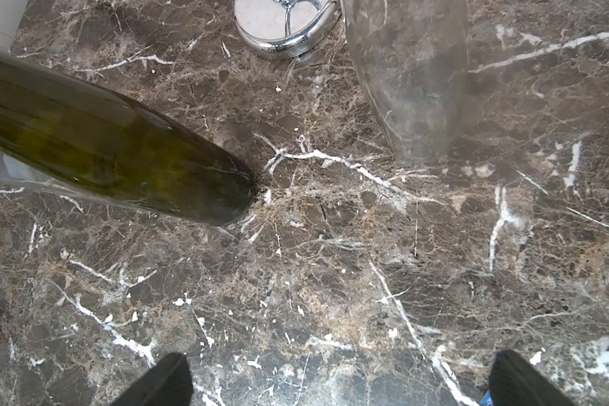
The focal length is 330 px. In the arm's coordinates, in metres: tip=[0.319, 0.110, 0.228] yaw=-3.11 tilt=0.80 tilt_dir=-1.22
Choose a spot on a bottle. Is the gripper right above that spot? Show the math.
Bottle: at (56, 126)
Spot straight below the gripper: (416, 312)
Error right in the image ≈ -0.178 m
Error up in the image ≈ 0.100 m
Image right, in the arm's axes = (cos(yaw), sin(yaw)) = (cos(-3.11), sin(-3.11)) = (-1.000, -0.032)
Image up, in the arm's axes = (-sin(yaw), cos(yaw)) = (0.032, -1.000)
Move = error right * image right + error up * image up = -0.178 * (-1.000, -0.032) + 0.100 * (0.032, -1.000) = (0.181, -0.094) m
Goal = tip + move = (0.319, 0.110) + (0.181, -0.094) = (0.500, 0.016) m
Distance to move = sqrt(0.181^2 + (-0.094)^2) = 0.204 m
Lined up (within 0.02 m)? 0.204 >= 0.02, so no
